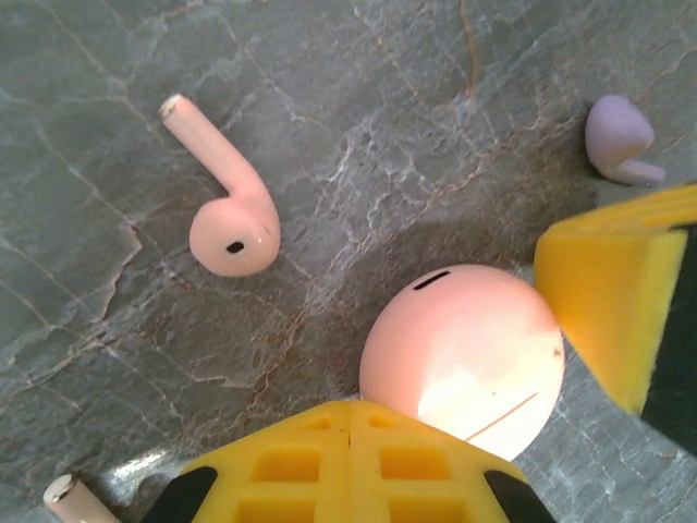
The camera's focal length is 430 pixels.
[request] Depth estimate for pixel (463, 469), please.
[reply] It's roughly 6.2cm from the lens.
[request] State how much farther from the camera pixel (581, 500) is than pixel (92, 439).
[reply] It's 6.2cm deeper.
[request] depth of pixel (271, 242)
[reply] I'd estimate 7.5cm.
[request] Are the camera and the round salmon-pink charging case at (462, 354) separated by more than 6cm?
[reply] yes
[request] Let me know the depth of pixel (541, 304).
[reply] The camera is 9.6cm from pixel (541, 304).
